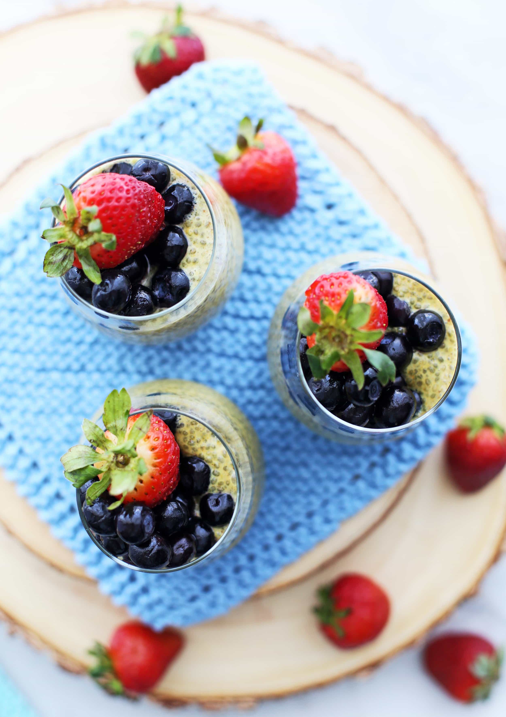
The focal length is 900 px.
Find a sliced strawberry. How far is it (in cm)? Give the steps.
Pixel: (345, 327)
Opposite edges: (327, 274), (362, 386)
Size in the image = sqrt((362 - 327)**2 + (386 - 274)**2) = 117 px
Actual size ~ 4.5 cm
Depth = focal length * actual size / size in the image = 900 * 4.5 / 117 = 34.6 cm
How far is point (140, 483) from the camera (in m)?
0.35
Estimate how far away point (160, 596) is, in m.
0.44
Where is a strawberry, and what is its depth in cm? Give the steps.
Pixel: (102, 224)
Opposite edges: (44, 260), (156, 191)
Size in the image = sqrt((156 - 44)**2 + (260 - 191)**2) = 132 px
Actual size ~ 5.1 cm
Depth = focal length * actual size / size in the image = 900 * 5.1 / 132 = 34.8 cm
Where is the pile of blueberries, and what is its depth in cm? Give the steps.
Pixel: (163, 520)
Opposite edges: (99, 540), (231, 495)
Size in the image = sqrt((231 - 99)**2 + (540 - 495)**2) = 139 px
Actual size ~ 5.4 cm
Depth = focal length * actual size / size in the image = 900 * 5.4 / 139 = 35.0 cm
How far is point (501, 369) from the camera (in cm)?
46.9
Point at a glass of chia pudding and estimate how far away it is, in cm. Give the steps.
Pixel: (148, 248)
Opposite edges: (64, 196), (226, 298)
Size in the image = sqrt((226 - 64)**2 + (298 - 196)**2) = 191 px
Actual size ~ 7.8 cm
Depth = focal length * actual size / size in the image = 900 * 7.8 / 191 = 36.8 cm
